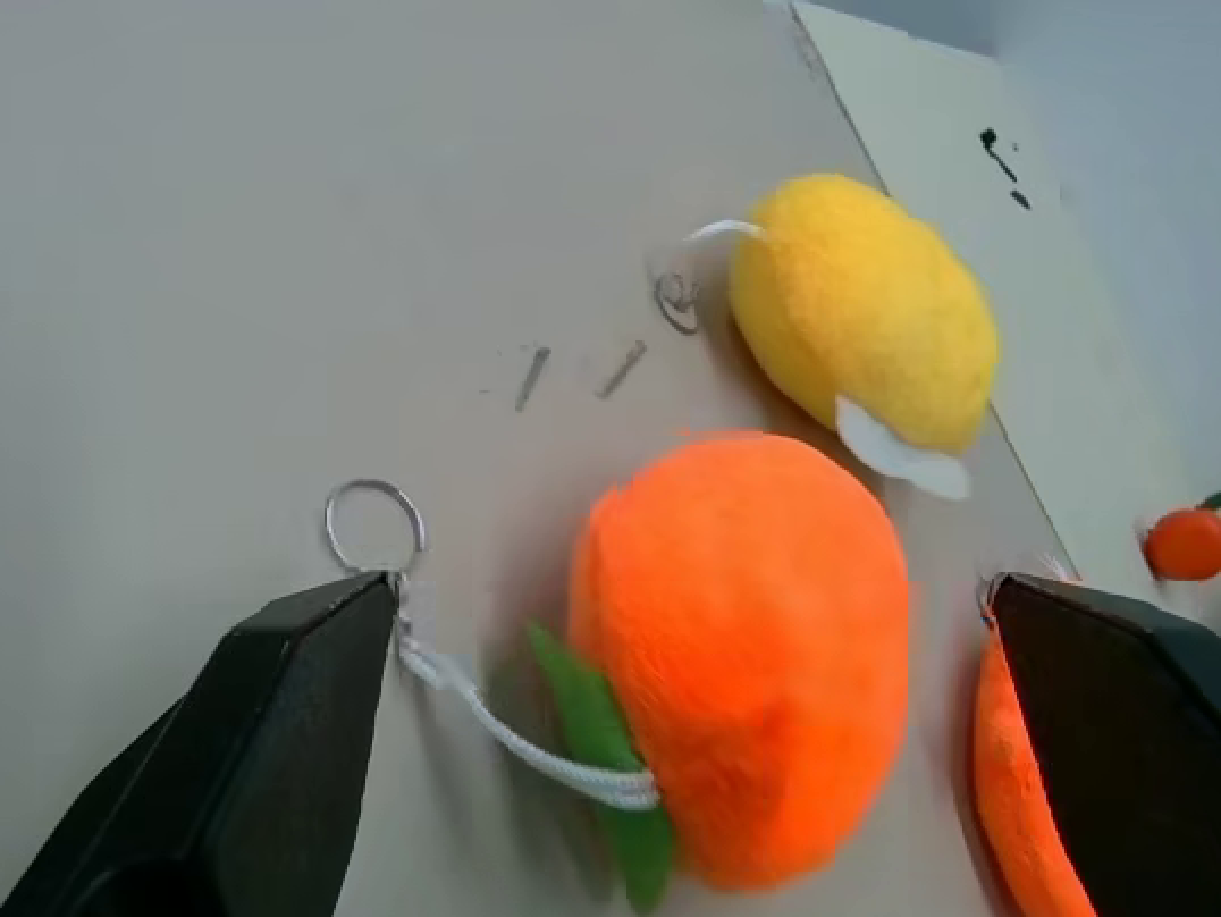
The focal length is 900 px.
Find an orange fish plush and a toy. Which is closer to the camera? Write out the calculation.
Orange fish plush: pixel (740, 591), depth ≈ 13.8 cm
Toy: pixel (861, 316), depth ≈ 22.2 cm
Comparison: 13.8 < 22.2
Closer: orange fish plush
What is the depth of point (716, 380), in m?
0.225
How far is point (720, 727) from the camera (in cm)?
13.5
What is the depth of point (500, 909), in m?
0.132
